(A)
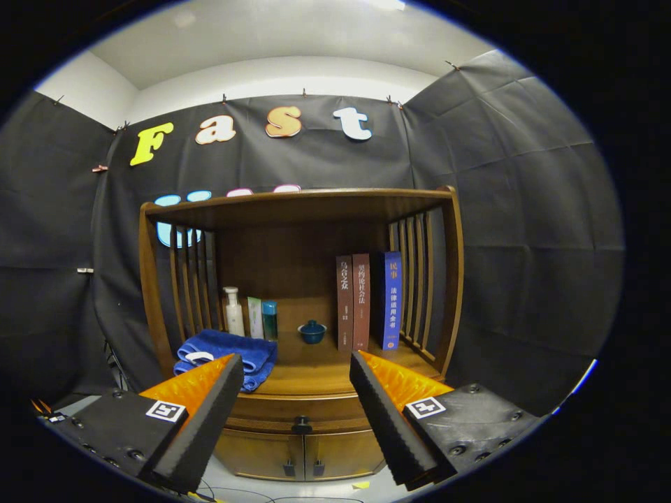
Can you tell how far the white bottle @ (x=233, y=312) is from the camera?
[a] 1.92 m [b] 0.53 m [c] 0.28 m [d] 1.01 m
b

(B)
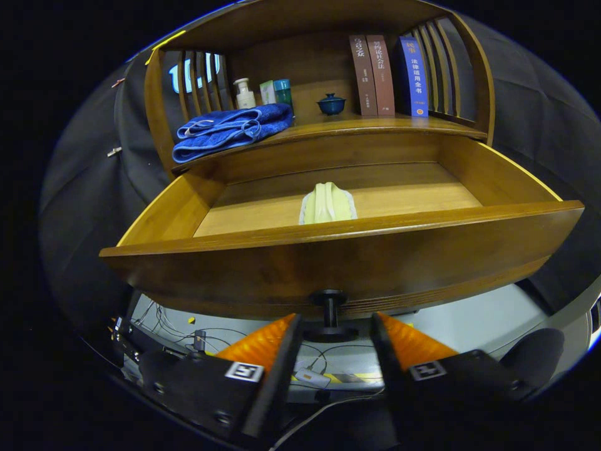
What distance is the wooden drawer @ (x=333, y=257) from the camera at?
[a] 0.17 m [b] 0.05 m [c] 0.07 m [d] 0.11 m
d

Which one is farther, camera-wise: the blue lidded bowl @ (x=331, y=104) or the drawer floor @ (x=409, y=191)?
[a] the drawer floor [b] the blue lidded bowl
b

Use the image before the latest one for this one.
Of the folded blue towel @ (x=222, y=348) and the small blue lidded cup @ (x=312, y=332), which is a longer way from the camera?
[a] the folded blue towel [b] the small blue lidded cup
b

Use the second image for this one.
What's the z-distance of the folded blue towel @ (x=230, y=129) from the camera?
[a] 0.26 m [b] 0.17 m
a

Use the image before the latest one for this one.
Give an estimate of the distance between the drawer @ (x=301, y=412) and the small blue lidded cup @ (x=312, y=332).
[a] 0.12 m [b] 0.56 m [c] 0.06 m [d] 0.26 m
d

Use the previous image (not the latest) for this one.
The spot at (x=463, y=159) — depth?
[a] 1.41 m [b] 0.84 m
b

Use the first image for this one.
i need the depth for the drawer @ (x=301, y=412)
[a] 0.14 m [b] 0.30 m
b

